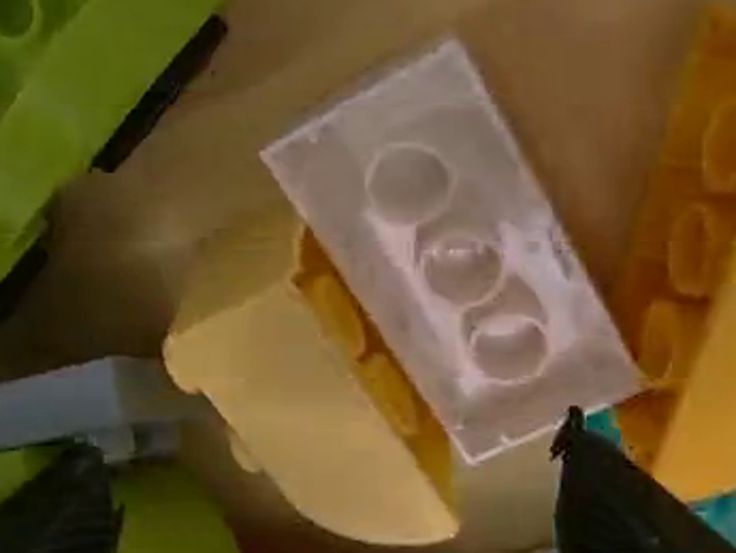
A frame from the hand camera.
### Longest side of the yellow block at pixel <274, 338> — how long? [centimeters]
5.3 centimeters

### What does the yellow block at pixel <274, 338> measure across? [centimeters]
2.7 centimeters

